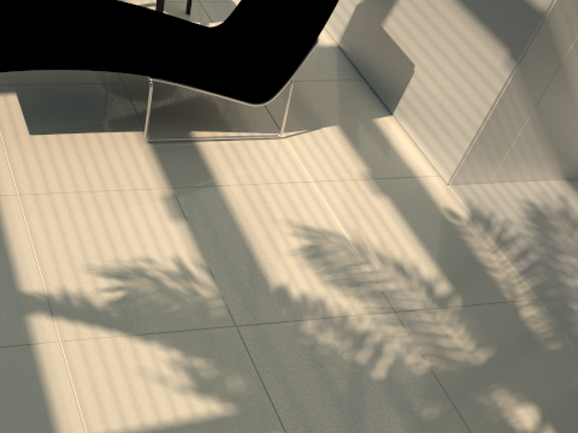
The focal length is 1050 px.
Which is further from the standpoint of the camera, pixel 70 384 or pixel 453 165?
pixel 453 165

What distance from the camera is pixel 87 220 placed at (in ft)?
17.3

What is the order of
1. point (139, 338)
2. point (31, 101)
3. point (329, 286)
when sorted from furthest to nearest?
point (31, 101), point (329, 286), point (139, 338)

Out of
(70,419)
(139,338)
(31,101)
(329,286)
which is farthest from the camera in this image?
(31,101)

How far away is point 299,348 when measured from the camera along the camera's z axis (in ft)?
15.7

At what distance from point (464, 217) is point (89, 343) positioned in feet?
7.86

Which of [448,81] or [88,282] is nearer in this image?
[88,282]

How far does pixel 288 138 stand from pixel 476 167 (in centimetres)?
109

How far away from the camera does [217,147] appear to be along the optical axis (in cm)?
610

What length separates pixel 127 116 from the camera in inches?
244

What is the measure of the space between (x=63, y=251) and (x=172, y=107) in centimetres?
161

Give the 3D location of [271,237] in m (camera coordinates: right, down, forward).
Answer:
(-0.09, 0.11, 5.46)

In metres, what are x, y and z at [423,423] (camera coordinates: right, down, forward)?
(0.58, 0.90, 4.52)

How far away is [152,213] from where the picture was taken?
5.44 meters

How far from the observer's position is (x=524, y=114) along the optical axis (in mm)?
6105

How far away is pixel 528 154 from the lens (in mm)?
6293

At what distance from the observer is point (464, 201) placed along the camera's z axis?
6.11 meters

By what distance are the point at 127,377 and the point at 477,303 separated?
1884 mm

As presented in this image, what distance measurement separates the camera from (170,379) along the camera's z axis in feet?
14.6

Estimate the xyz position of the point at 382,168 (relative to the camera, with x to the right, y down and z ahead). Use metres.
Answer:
(0.53, -0.26, 6.24)

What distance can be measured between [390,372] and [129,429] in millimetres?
1273

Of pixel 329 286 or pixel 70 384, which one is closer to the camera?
pixel 70 384

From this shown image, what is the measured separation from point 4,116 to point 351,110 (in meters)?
2.14
